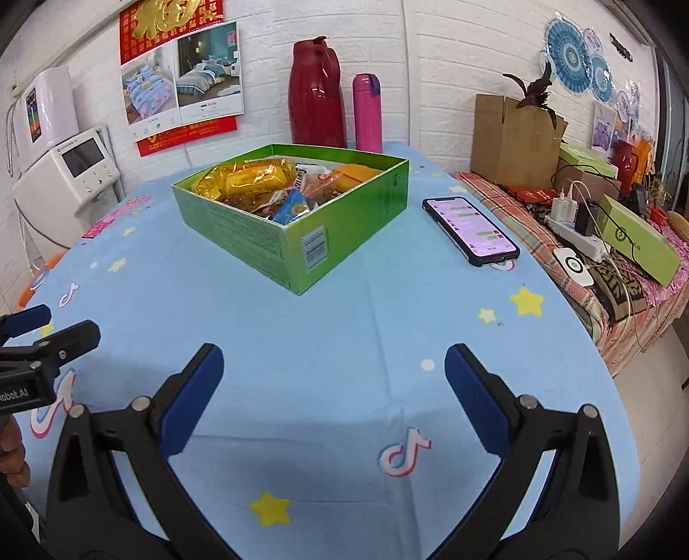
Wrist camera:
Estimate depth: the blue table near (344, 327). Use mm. Somewhere near 204 millimeters.
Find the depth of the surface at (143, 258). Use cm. Its depth is about 31.4 centimeters.
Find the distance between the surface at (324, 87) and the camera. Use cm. It's roughly 48.1 centimeters from the lens.
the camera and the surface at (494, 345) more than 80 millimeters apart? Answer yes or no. Yes
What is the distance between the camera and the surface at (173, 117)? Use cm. I'd say 56.4 centimeters.
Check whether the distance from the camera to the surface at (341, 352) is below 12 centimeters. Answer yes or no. No
